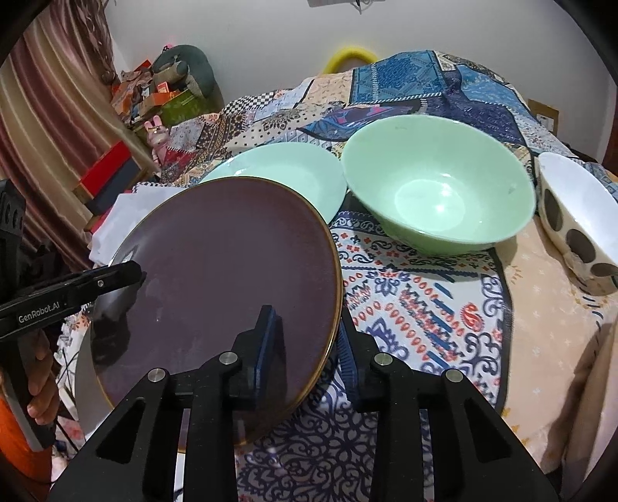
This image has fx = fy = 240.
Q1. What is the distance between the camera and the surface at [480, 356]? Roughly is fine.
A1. 9 centimeters

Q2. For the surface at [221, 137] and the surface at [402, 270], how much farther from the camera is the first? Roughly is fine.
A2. 64 centimeters

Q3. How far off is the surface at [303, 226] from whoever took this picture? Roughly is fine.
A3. 15 centimeters

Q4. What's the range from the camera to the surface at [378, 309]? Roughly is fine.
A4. 13 centimeters

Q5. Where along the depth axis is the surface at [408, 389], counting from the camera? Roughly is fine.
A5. 6 centimeters

